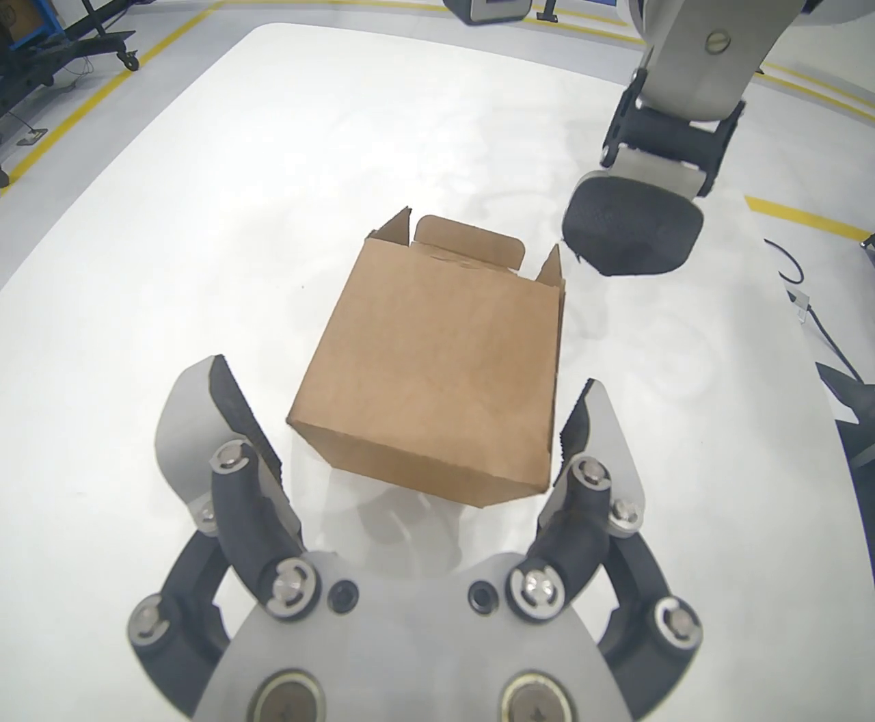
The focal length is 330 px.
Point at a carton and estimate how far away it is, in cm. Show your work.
Pixel: (429, 382)
Edges: (326, 327), (555, 386)
Apparent size = sqrt((555 - 326)^2 + (386 - 327)^2) = 236 px
True size ≈ 7.8 cm
Distance = focal length * true size / apparent size = 330 * 7.8 / 236 = 10.9 cm
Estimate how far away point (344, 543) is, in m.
0.152
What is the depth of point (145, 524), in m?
0.148
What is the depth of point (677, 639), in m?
0.058
